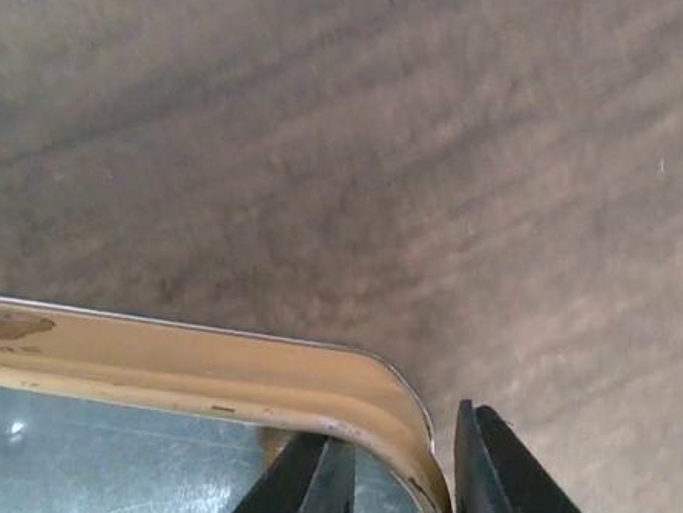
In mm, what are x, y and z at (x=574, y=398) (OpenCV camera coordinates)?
(53, 32, 133)

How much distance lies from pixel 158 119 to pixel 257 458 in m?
0.081

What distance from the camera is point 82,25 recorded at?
0.476 ft

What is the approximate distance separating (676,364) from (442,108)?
3.12 inches

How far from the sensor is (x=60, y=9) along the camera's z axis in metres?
0.146

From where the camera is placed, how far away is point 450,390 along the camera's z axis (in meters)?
0.135

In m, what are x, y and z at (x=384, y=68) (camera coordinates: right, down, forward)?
(0.010, -0.044, 0.138)

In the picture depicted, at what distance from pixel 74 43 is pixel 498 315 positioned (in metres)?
0.119

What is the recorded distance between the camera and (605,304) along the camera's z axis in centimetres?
13.2

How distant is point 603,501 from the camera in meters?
0.132

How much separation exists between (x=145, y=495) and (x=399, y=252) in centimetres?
7.8

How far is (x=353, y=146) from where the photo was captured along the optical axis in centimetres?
13.9

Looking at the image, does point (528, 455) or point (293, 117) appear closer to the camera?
point (528, 455)

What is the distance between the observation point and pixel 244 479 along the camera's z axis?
135 millimetres

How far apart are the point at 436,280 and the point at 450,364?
19 mm

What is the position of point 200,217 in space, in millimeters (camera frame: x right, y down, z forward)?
(-32, -9, 142)

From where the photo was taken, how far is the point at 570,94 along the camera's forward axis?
13.4 cm

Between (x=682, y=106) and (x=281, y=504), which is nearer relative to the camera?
(x=281, y=504)

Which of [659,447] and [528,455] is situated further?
[659,447]

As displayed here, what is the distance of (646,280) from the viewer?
13.2 centimetres
